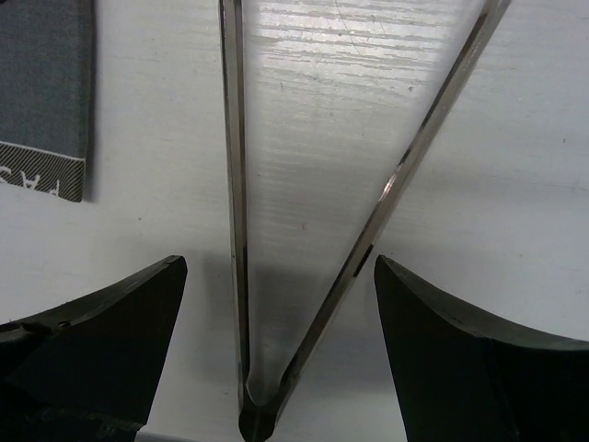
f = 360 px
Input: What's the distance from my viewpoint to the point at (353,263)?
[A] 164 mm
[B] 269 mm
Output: A
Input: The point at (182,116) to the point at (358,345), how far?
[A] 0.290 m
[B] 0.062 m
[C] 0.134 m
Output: C
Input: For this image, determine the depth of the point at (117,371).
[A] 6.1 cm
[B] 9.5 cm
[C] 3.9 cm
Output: B
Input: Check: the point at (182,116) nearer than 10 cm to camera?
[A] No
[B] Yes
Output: A
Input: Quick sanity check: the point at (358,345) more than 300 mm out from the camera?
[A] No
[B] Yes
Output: A
